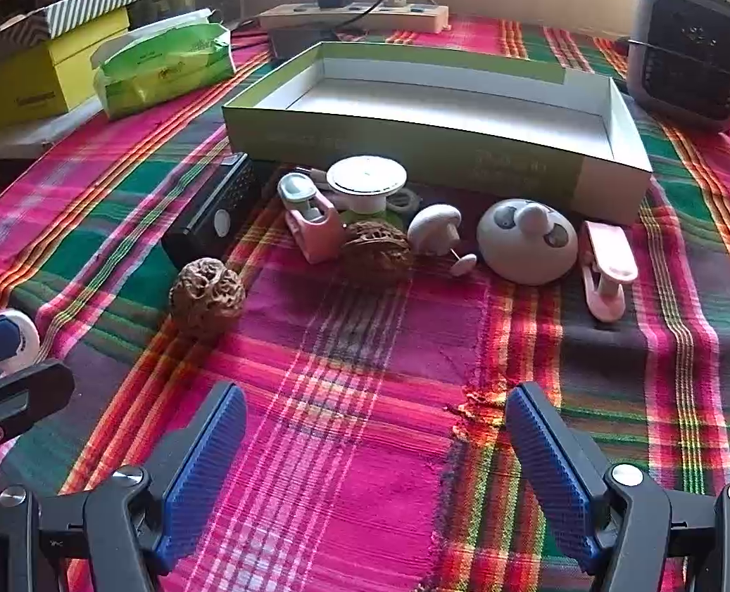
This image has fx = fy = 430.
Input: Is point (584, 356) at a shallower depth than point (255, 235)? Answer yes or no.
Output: yes
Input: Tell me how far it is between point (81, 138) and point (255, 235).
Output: 10.5 inches
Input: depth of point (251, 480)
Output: 5.0 inches
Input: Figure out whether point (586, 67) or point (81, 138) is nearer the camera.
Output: point (81, 138)
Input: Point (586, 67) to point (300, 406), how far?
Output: 18.3 inches
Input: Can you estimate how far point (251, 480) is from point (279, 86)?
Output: 10.4 inches
